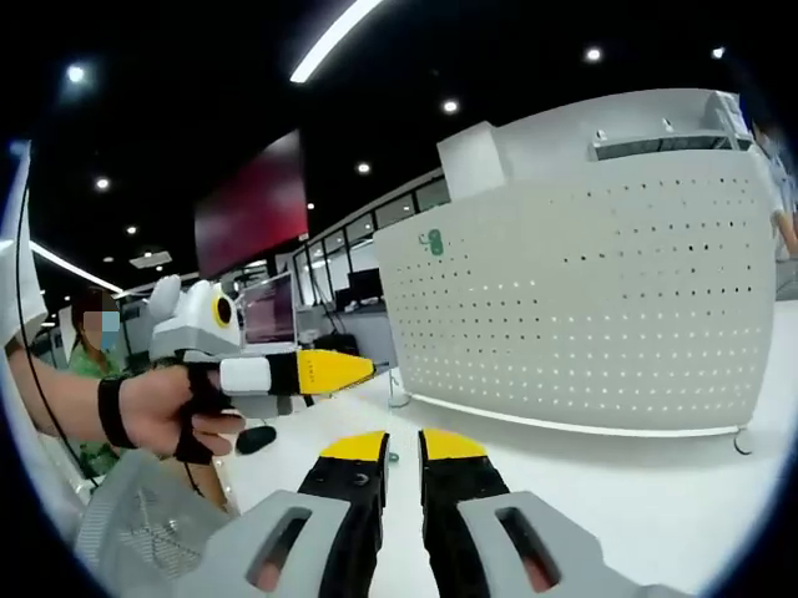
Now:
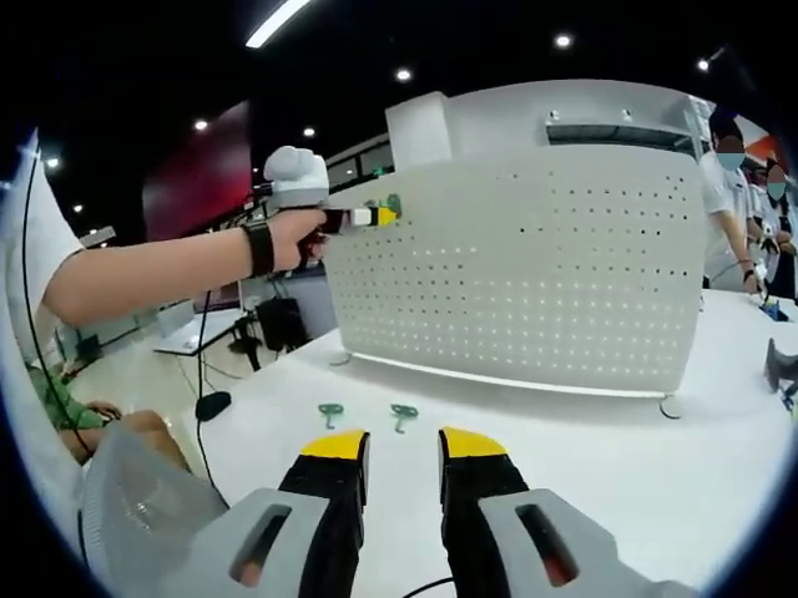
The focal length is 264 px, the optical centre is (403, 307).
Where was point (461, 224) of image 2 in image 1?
[519, 256]
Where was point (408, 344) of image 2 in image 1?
[464, 386]
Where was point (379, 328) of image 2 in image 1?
[434, 367]
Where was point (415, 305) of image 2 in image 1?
[472, 345]
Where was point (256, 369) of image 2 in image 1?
[308, 405]
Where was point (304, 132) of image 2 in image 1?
[359, 168]
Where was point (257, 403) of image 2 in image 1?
[305, 441]
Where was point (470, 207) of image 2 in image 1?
[527, 236]
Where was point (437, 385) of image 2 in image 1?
[491, 430]
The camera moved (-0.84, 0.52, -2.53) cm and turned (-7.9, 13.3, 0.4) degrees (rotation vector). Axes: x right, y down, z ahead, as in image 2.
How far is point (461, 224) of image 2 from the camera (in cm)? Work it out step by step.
Same point in image 1: (519, 256)
Lens distortion: too large to triangulate
Depth by eye ≈ 37.4 cm
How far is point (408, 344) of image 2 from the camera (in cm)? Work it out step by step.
Same point in image 1: (464, 386)
Lens distortion: small
Without the rotation = (464, 386) rotated by (7.9, -13.3, -0.4) degrees = (401, 346)
Shift in x = 401 − 408 = -7 px, too small to triangulate
Depth by eye ≈ 51.5 cm
